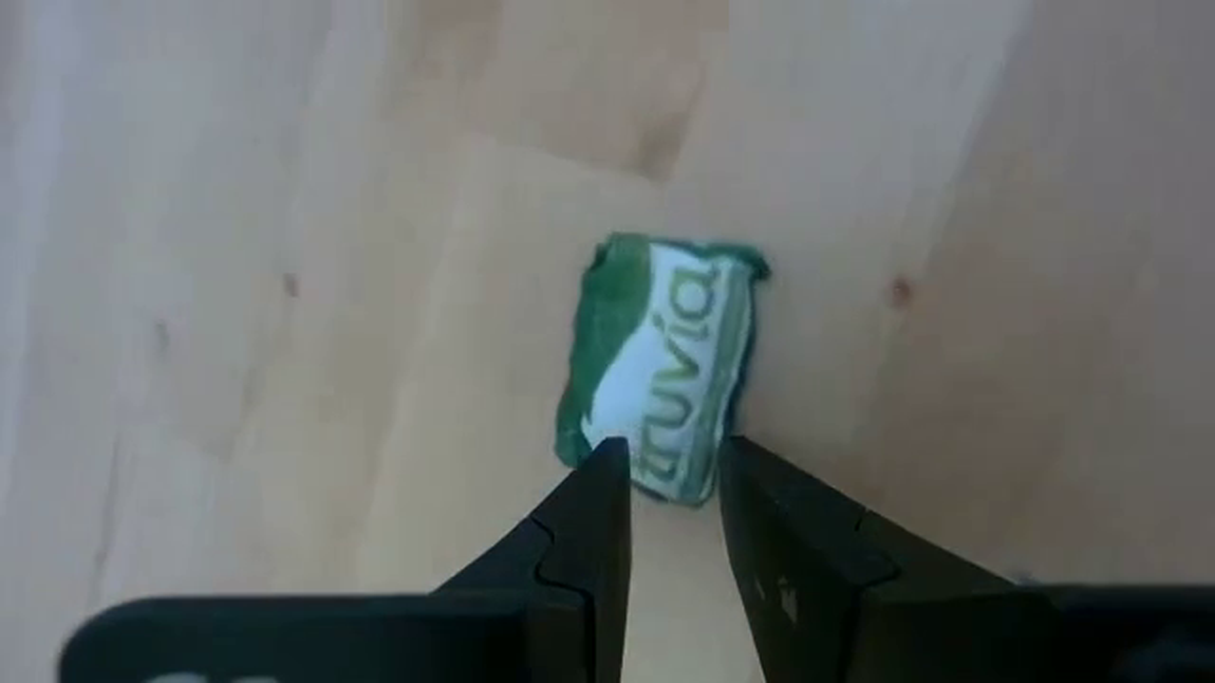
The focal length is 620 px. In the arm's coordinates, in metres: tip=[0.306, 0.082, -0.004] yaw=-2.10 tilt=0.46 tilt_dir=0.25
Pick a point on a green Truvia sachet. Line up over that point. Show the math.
Green Truvia sachet: at (665, 321)
Where the gripper would land: (669, 455)
Error right in the picture ≈ 0.000 m
Error up in the picture ≈ 0.023 m
Picture right, in the arm's axes = (cos(yaw), sin(yaw)) = (cos(-2.10), sin(-2.10)) = (-0.505, -0.863)
Picture up, in the arm's axes = (-sin(yaw), cos(yaw)) = (0.863, -0.505)
Move = error right × picture right + error up × picture up = 0.000 × (-0.505, -0.863) + 0.023 × (0.863, -0.505) = (0.020, -0.012) m
Target = tip + move = (0.306, 0.082) + (0.020, -0.012) = (0.326, 0.070) m
Length of the move = √(0.020² + (-0.012)²) = 0.023 m
Lined up before moving (within 0.02 m)? 0.023 ≥ 0.02, so no
